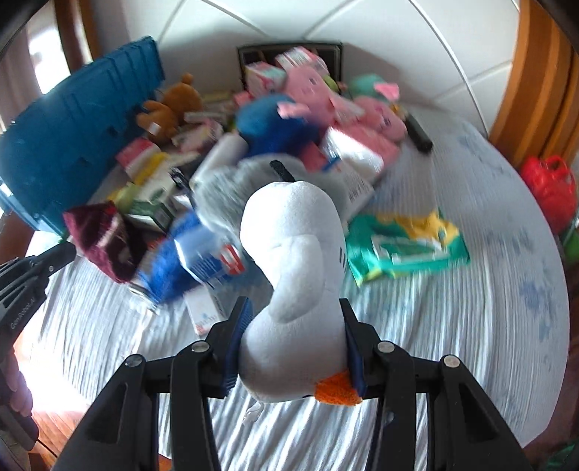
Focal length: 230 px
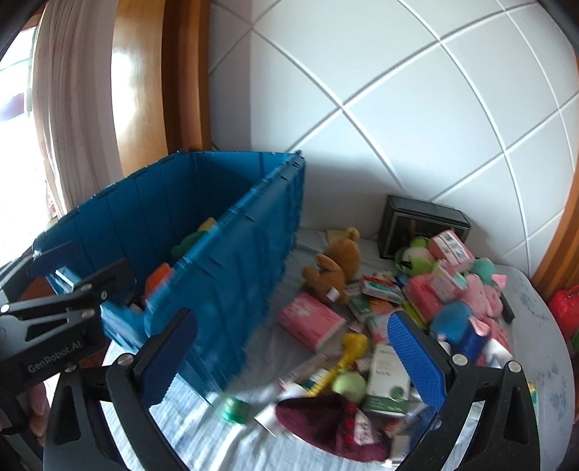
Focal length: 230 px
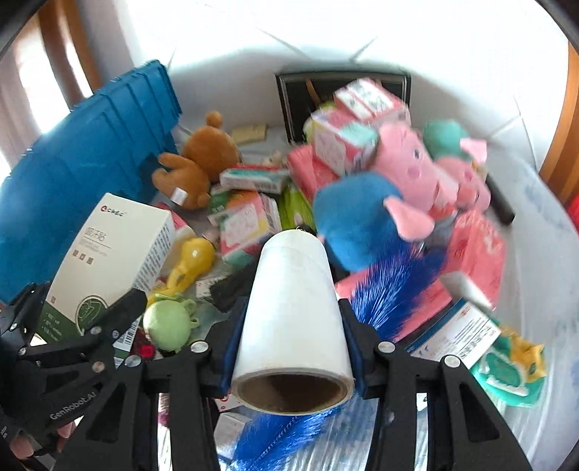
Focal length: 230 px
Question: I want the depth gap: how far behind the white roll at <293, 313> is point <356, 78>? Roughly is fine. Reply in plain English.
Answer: Just about 282 millimetres.

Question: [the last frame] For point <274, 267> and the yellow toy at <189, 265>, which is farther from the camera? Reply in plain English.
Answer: I'd go with the yellow toy at <189, 265>.

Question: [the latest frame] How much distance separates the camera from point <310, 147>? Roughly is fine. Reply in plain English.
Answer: Depth: 336 millimetres.

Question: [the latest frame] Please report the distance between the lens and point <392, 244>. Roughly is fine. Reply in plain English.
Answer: Somewhere near 209 millimetres.

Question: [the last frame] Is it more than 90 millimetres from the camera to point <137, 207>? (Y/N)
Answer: Y

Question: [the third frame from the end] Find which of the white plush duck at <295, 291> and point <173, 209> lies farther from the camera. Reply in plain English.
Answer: That would be point <173, 209>.

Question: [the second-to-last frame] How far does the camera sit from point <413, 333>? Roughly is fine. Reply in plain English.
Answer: 83 millimetres or so.

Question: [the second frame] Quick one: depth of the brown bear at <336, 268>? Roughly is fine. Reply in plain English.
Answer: It's roughly 517 millimetres from the lens.

